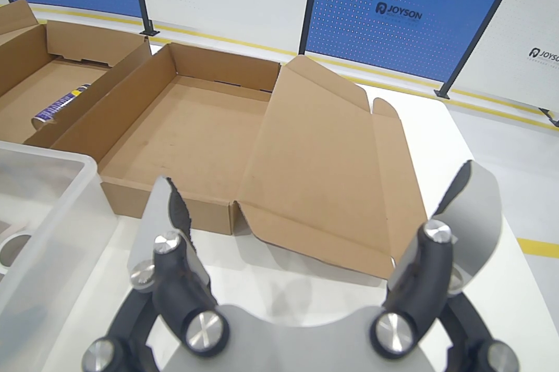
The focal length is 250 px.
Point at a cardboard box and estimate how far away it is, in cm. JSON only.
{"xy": [317, 170], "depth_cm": 33.6}
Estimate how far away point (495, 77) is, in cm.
227.6
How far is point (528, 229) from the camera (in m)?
1.397
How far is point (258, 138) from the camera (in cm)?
31.9
